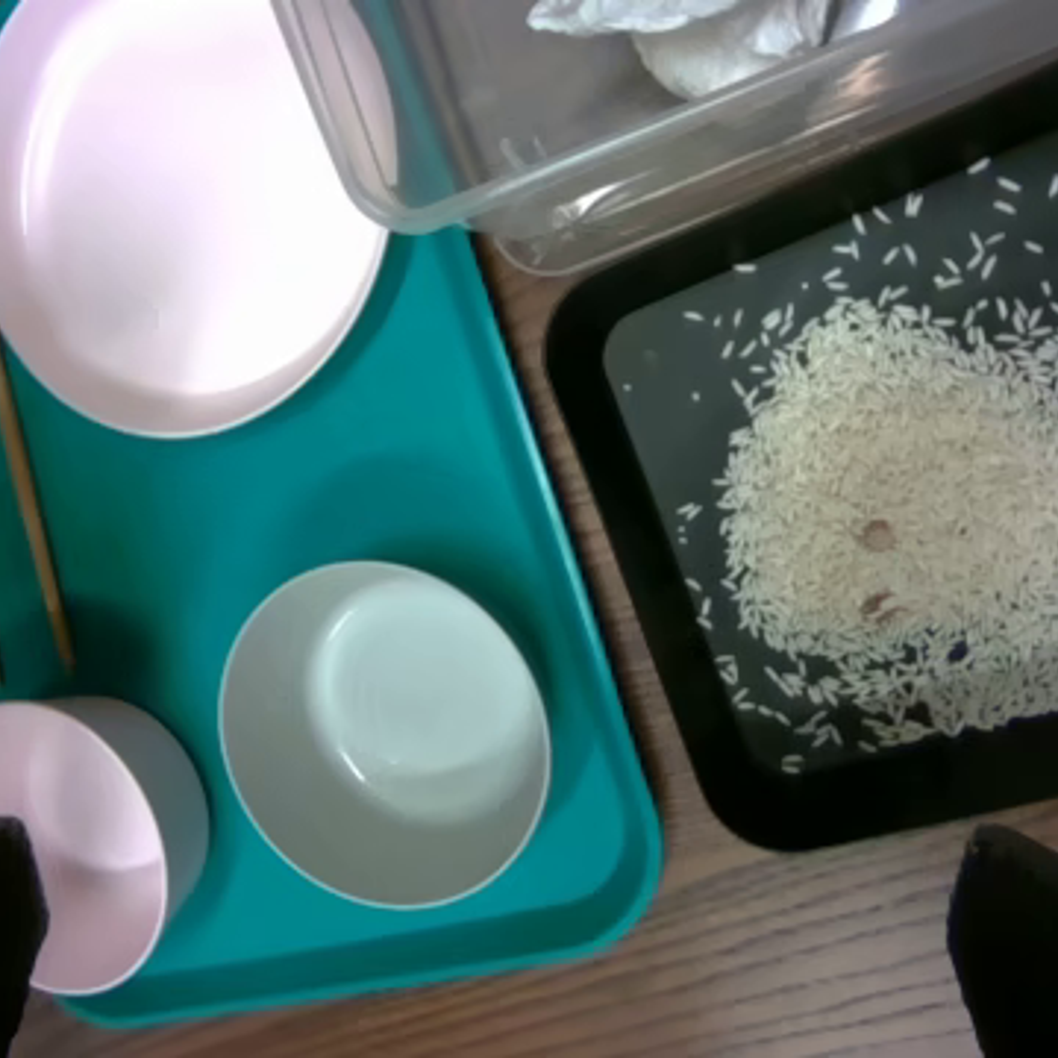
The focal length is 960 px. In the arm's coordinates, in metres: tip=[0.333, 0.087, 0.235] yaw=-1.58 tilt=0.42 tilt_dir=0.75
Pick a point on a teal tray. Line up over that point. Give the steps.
Teal tray: pixel (386, 471)
Going straight down, the gripper lands at: (701, 543)
Error right in the picture ≈ -0.115 m
Error up in the picture ≈ 0.021 m
Picture right, in the arm's axes = (cos(yaw), sin(yaw)) = (cos(-1.58), sin(-1.58)) = (-0.009, -1.000)
Picture up, in the arm's axes = (-sin(yaw), cos(yaw)) = (1.000, -0.009)
Move = error right × picture right + error up × picture up = -0.115 × (-0.009, -1.000) + 0.021 × (1.000, -0.009) = (0.022, 0.115) m
Goal = tip + move = (0.333, 0.087) + (0.022, 0.115) = (0.355, 0.202) m
Distance to move = √(0.022² + 0.115²) = 0.117 m
Lined up already (within 0.02 m)? 0.117 ≥ 0.02, so no
